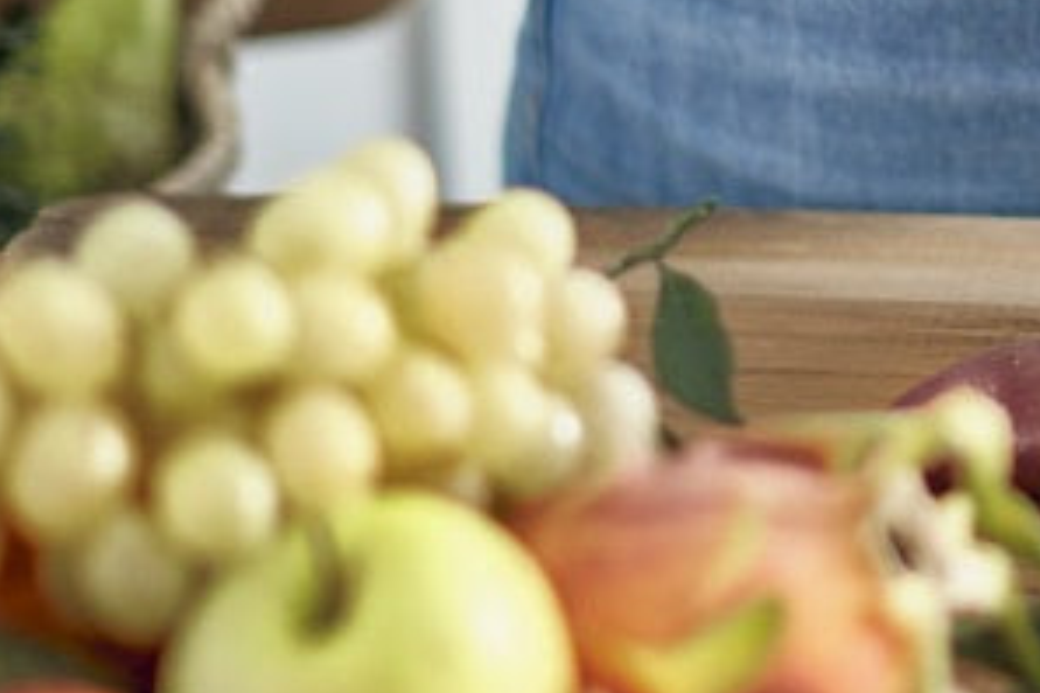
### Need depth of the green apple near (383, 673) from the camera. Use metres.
Seen from the camera, the green apple near (383, 673) lies at a depth of 0.948 meters.

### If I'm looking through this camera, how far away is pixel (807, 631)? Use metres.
The depth of pixel (807, 631) is 0.980 meters.

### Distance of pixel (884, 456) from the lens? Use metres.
The range from the camera to pixel (884, 456) is 1.010 meters.

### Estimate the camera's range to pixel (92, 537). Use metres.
From the lens, pixel (92, 537) is about 0.990 meters away.

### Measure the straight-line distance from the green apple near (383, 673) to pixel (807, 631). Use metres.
The segment joining the green apple near (383, 673) and pixel (807, 631) has a length of 0.086 meters.

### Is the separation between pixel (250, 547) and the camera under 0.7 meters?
No

